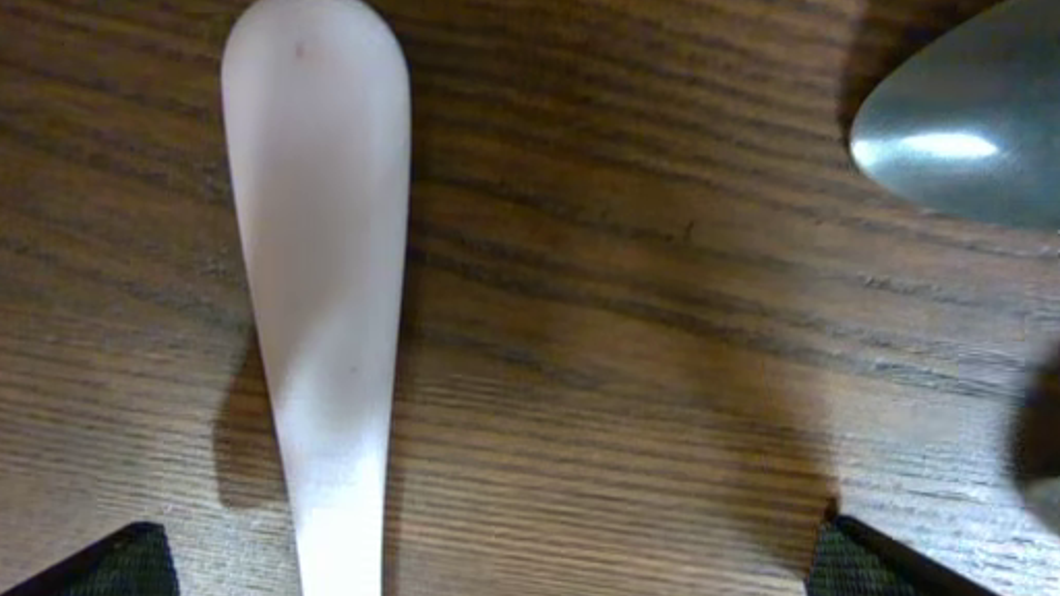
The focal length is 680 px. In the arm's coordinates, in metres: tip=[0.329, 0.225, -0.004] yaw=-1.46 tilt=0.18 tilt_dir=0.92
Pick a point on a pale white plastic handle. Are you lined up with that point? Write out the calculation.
Pale white plastic handle: at (319, 296)
Going straight down, the gripper lands at: (498, 521)
Offset right in the picture ≈ -0.022 m
Offset up in the picture ≈ 0.039 m
Picture right, in the arm's axes = (cos(yaw), sin(yaw)) = (cos(-1.46), sin(-1.46)) = (0.111, -0.994)
Picture up, in the arm's axes = (-sin(yaw), cos(yaw)) = (0.994, 0.111)
Move = offset right · picture right + offset up · picture up = -0.022 · (0.111, -0.994) + 0.039 · (0.994, 0.111) = (0.036, 0.026) m
Goal = tip + move = (0.329, 0.225) + (0.036, 0.026) = (0.365, 0.251) m
Length of the move = √(0.036² + 0.026²) = 0.044 m
Lined up (within 0.02 m)? 0.044 ≥ 0.02, so no
